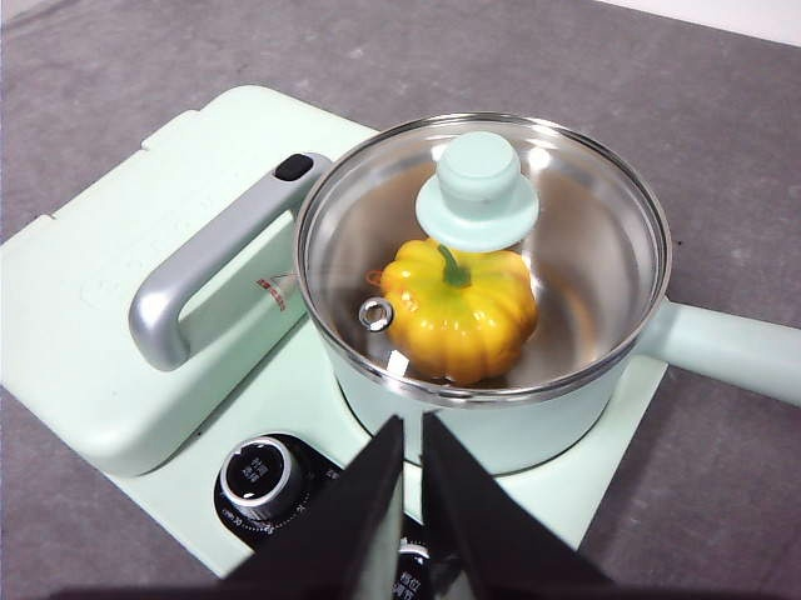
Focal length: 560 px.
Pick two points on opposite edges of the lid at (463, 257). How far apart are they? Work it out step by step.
True span ~ 15.2 cm
Opposite edges: (297, 264), (668, 250)
Span in the image = sqrt((668 - 297)**2 + (264 - 250)**2) = 371 px
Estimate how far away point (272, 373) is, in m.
0.311
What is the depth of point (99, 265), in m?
0.324
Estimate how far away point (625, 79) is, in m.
0.528
